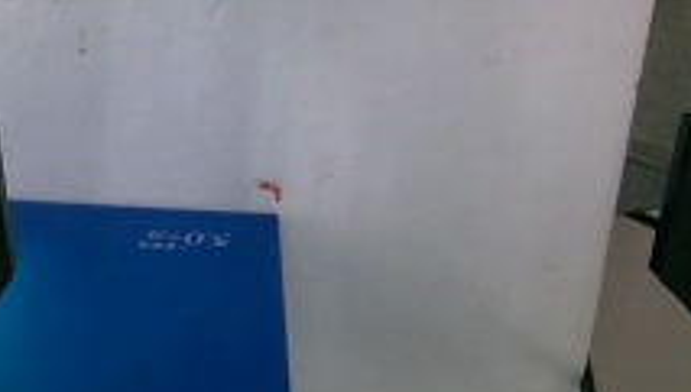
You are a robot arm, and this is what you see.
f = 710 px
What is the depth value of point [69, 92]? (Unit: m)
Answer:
0.26 m
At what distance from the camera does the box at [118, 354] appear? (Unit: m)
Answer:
0.19 m
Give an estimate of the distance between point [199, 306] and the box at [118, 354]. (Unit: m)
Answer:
0.03 m
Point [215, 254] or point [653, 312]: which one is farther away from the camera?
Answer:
point [653, 312]
